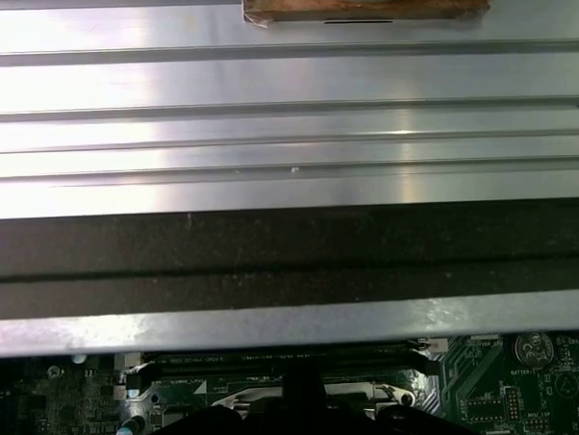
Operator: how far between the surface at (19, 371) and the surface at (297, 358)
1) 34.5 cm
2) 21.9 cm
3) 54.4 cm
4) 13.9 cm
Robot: 4
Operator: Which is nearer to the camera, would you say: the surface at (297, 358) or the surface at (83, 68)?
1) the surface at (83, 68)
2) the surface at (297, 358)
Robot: 2
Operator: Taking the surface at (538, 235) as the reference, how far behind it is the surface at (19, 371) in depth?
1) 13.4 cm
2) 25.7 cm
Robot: 1
